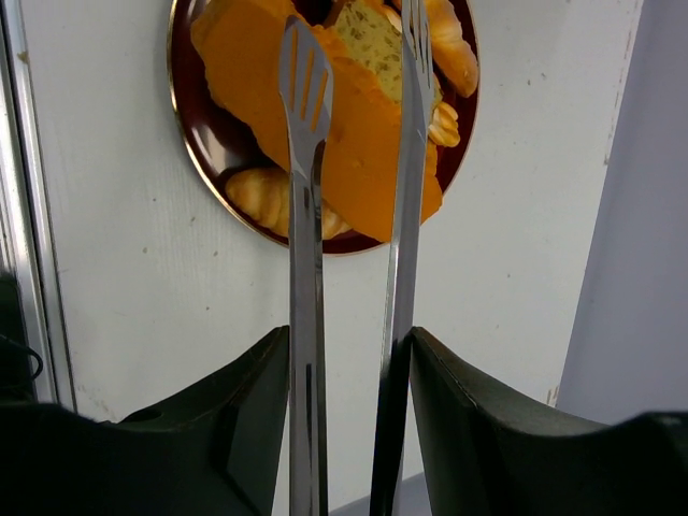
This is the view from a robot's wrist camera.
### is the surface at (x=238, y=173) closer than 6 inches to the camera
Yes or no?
no

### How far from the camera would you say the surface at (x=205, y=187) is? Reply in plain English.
Roughly 13.8 inches.

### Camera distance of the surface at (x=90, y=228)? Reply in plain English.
The surface at (x=90, y=228) sits about 12.4 inches away.

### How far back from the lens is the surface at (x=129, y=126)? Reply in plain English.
The surface at (x=129, y=126) sits about 12.3 inches away.

